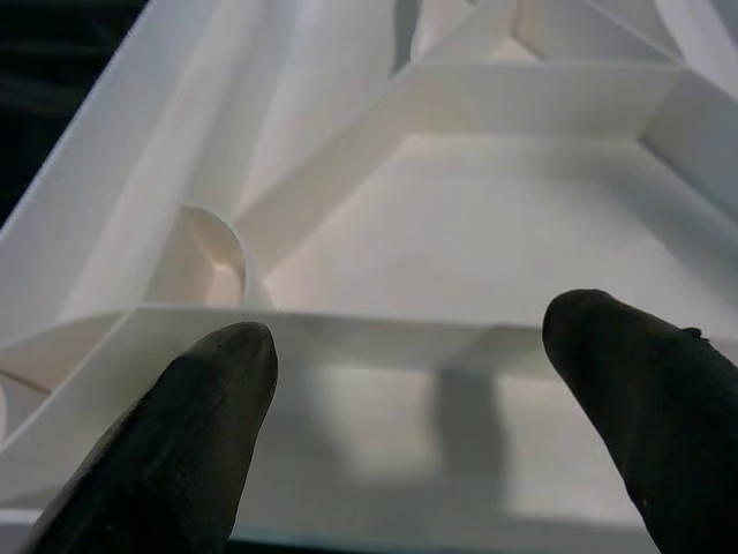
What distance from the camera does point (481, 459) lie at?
0.125 metres

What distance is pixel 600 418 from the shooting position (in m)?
0.084

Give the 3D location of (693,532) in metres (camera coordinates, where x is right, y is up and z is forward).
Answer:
(0.042, -0.033, 0.061)

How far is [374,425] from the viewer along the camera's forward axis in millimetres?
134

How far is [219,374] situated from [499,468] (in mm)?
84

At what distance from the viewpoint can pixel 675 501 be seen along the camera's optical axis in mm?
64

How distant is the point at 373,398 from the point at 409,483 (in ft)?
0.083

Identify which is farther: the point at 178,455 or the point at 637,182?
the point at 637,182

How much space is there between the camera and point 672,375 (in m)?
0.067

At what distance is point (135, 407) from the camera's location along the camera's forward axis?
70 mm

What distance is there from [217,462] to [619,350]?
2.68 inches

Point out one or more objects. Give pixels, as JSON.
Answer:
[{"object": "round socket", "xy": [212, 247]}]

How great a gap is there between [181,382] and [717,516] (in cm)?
7.5

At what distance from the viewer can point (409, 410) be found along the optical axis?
136 millimetres

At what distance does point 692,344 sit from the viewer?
0.071 meters

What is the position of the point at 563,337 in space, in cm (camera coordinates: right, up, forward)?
(3.9, -1.2, 9.7)

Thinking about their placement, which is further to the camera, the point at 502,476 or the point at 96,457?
the point at 502,476

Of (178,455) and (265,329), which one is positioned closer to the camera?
(178,455)
